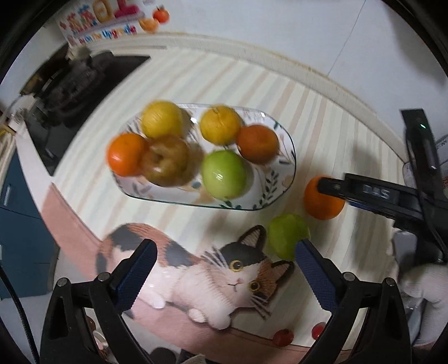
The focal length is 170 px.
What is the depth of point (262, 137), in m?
0.199
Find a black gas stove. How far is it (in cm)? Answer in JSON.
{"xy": [98, 76], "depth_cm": 28.6}
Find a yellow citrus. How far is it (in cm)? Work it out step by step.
Pixel: (220, 124)
Opposite edges: (202, 115), (237, 133)
Size in pixels = √((237 − 202)² + (133 − 115)²) = 39 px
Actual size ≈ 5.1 cm
Depth = focal length × actual size / size in pixels = 170 × 5.1 / 39 = 22.2 cm
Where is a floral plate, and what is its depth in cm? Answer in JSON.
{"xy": [269, 181], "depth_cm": 23.4}
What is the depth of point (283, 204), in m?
0.238
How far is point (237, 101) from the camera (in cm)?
28.7
